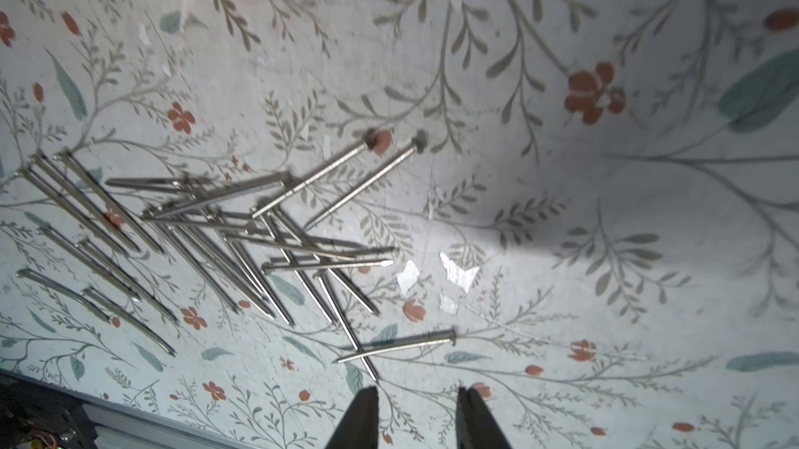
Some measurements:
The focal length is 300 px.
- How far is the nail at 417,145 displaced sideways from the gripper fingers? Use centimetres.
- 0.3 centimetres to the left.
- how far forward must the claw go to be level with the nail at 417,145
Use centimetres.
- About 6.5 centimetres.
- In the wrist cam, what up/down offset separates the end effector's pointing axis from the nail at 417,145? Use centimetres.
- 6.1 centimetres up.
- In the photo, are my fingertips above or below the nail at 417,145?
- Below.
